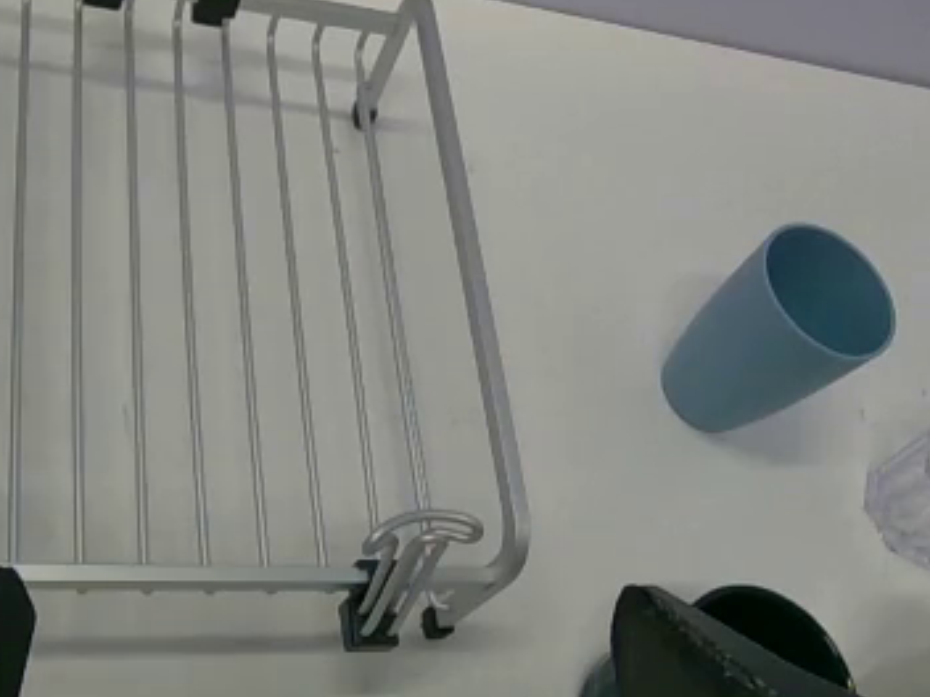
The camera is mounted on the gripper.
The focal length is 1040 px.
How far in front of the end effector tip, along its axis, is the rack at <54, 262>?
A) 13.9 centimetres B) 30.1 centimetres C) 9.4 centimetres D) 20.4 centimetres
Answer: B
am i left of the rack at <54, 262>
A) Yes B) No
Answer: B
